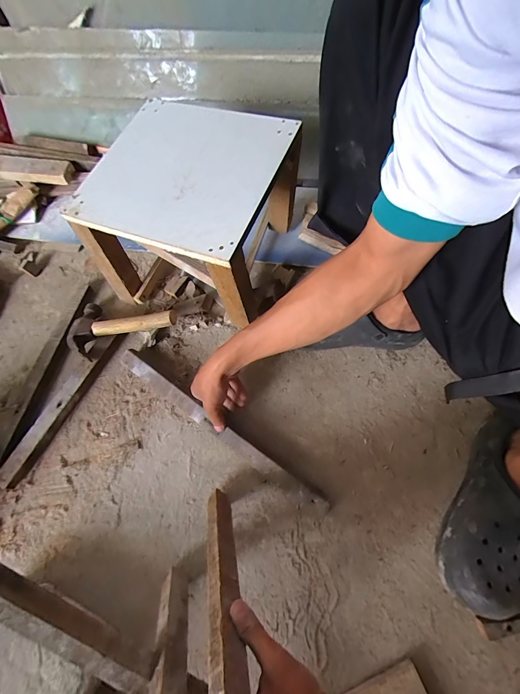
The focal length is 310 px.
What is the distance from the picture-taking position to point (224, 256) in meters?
0.405

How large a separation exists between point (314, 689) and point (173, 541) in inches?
11.00

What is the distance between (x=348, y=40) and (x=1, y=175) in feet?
2.695

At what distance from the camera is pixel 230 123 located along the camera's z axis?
1.615ft

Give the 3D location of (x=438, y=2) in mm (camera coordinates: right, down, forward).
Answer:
(110, -213, 193)

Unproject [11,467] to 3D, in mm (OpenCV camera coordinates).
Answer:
(-412, 200, 516)

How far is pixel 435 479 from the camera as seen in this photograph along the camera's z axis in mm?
492

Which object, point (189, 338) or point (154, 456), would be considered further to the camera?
point (189, 338)

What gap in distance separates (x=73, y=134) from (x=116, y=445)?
741 millimetres

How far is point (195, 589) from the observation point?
1.512 ft

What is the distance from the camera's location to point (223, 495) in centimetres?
48.0

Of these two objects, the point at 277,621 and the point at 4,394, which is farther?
the point at 4,394

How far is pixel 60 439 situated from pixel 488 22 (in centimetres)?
70.0

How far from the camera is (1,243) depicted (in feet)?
2.319

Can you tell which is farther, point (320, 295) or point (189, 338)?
point (189, 338)

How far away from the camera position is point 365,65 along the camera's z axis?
0.837 ft

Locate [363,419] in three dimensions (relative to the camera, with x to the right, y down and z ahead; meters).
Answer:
(0.178, 0.124, 0.536)

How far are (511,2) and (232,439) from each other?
51.2cm

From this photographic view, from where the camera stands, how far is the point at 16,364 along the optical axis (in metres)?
0.612

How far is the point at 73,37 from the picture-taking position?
621 millimetres

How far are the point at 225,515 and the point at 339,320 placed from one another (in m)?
0.319

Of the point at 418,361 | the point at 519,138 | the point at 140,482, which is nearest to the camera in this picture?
the point at 519,138

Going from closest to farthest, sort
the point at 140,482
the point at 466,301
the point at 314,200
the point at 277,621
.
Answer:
the point at 466,301
the point at 277,621
the point at 140,482
the point at 314,200
